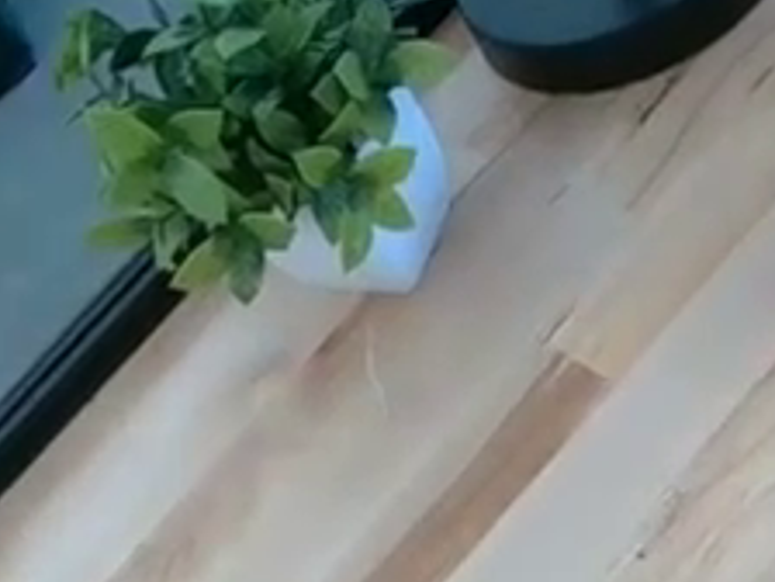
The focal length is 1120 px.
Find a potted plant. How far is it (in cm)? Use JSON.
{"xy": [261, 136], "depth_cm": 39.3}
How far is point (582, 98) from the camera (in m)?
0.484
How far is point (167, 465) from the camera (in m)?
0.482
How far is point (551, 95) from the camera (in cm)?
49.1
